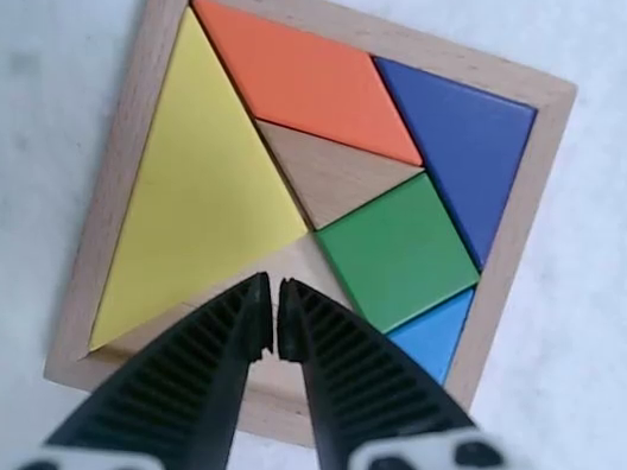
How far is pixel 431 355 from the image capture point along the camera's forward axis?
0.526ft

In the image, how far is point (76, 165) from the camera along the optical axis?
0.507 ft

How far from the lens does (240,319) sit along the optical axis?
0.112 metres

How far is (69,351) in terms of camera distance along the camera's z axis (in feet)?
0.505

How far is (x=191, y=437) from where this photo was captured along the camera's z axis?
3.33 inches

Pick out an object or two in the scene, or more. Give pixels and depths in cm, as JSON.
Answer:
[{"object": "dark blue triangle", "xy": [461, 146], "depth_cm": 15.5}, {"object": "large yellow triangle", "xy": [194, 198], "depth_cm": 15.4}, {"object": "small light blue triangle", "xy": [437, 337], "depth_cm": 15.9}, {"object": "green square", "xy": [397, 254], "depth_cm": 15.5}, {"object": "orange parallelogram", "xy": [306, 75], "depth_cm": 15.0}, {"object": "natural wood triangle", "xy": [337, 175], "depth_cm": 15.3}]

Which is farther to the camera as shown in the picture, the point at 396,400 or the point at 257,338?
the point at 257,338

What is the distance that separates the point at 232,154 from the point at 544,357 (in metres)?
0.113

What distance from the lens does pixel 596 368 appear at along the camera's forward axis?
169mm

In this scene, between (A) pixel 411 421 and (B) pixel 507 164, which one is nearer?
(A) pixel 411 421

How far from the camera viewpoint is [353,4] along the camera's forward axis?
15.5 cm

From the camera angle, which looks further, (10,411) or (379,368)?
(10,411)

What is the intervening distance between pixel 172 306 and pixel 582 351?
0.126 m

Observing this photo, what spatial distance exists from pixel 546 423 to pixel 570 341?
0.027m

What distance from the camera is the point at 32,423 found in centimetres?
15.9

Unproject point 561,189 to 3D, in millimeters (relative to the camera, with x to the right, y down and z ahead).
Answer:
(75, -14, 163)

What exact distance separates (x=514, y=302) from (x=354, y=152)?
0.068 metres

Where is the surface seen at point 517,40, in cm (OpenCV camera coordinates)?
(6.0, -5.7, 15.8)
